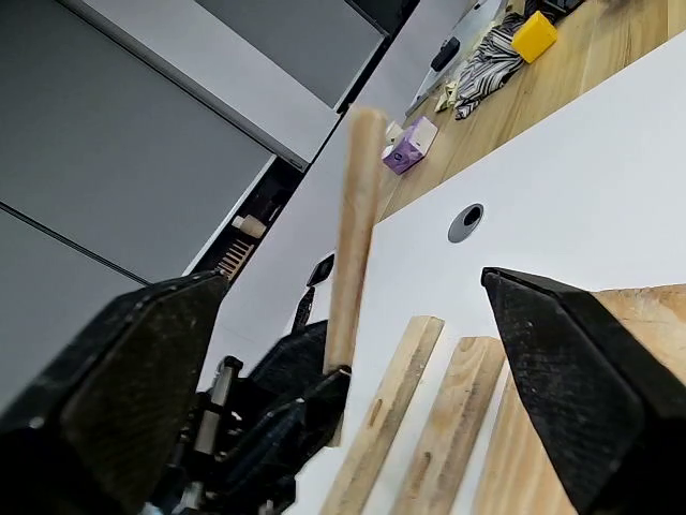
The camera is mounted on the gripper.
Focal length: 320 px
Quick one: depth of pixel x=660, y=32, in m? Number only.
0.311
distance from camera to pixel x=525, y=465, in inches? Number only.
6.8
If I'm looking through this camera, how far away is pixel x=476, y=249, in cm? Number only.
36.8
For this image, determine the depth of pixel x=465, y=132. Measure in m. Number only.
0.610
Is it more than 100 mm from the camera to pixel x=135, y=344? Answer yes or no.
no
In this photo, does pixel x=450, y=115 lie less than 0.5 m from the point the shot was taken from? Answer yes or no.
no
